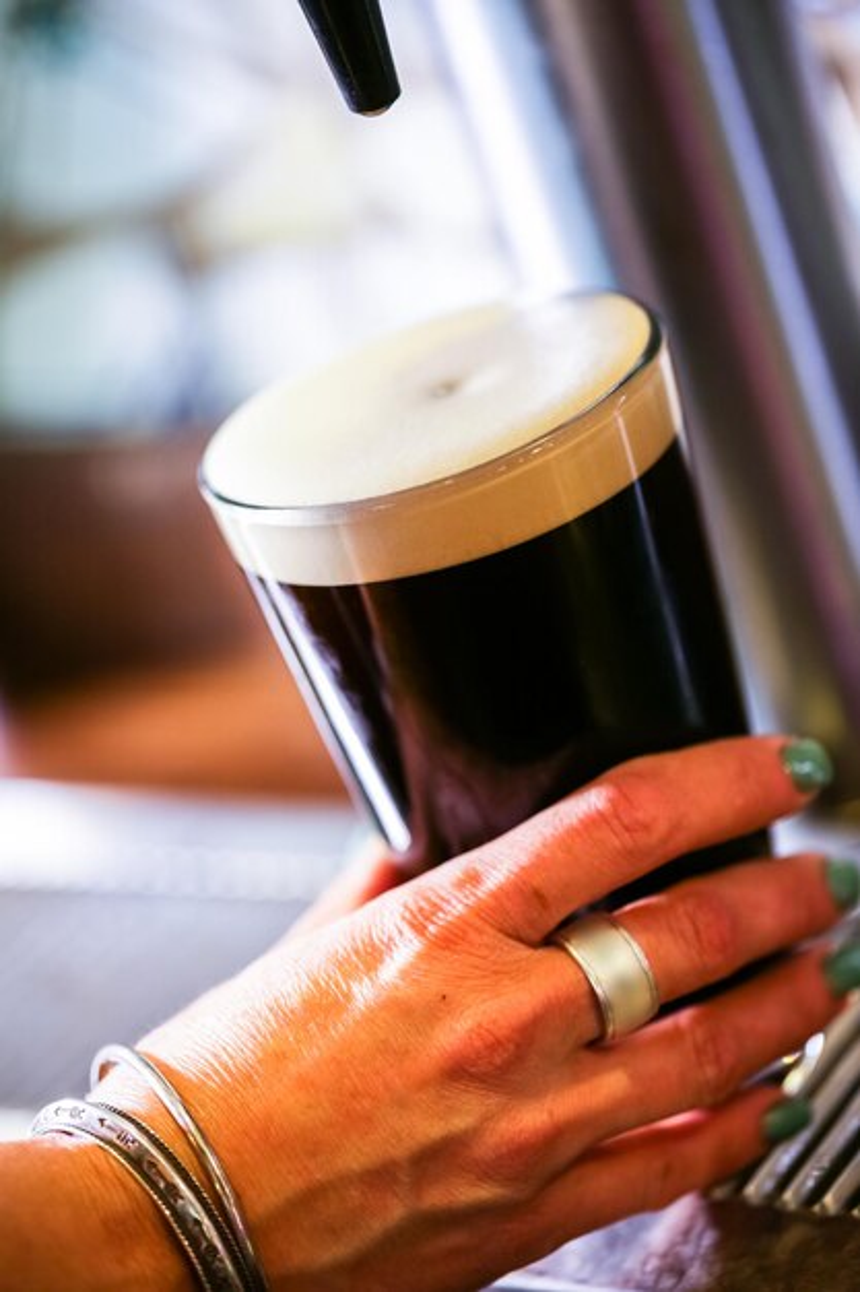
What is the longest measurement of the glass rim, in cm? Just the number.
8.5
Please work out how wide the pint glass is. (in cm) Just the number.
8.2
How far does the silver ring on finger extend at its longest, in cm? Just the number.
2.3
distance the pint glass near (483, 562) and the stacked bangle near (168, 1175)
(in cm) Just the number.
12.3
